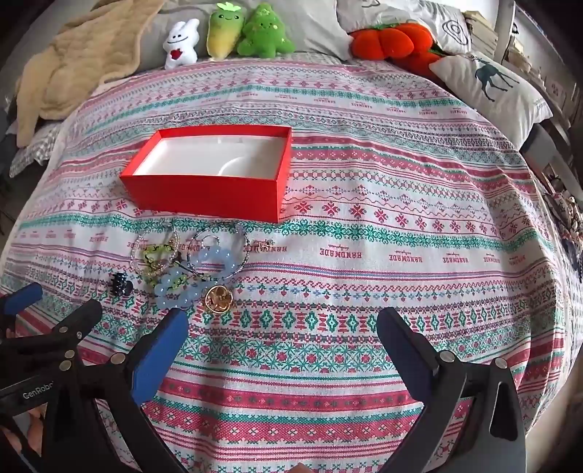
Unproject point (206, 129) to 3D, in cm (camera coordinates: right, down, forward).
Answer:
(-9.7, -14.5, 23.8)

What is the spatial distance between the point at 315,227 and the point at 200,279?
0.402ft

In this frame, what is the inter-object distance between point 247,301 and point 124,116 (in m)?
0.524

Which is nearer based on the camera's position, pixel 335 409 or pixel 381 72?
pixel 335 409

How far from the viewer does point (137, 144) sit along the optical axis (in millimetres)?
287

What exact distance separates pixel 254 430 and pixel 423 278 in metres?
0.209

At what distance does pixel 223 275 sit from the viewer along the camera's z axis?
20.2 centimetres

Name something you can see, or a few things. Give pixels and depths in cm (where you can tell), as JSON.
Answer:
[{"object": "green bead bracelet", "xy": [157, 258]}, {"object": "orange plush", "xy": [394, 39]}, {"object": "patterned cloth", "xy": [364, 254], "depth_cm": 20.8}, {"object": "blue bead bracelet", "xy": [185, 294]}, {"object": "cream blanket", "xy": [73, 61]}, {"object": "deer pillow", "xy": [491, 87]}]

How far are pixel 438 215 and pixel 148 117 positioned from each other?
20.18 inches

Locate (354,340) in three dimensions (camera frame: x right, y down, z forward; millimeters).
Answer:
(57, 77, 167)

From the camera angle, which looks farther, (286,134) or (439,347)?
(286,134)

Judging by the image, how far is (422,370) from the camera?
0.197 feet

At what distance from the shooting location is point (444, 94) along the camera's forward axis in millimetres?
291

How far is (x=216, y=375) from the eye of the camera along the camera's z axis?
0.146m

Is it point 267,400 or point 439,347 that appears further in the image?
point 439,347

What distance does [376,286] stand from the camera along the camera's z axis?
0.650 ft

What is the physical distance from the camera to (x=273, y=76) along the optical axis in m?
0.367

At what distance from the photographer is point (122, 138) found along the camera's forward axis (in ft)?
0.980
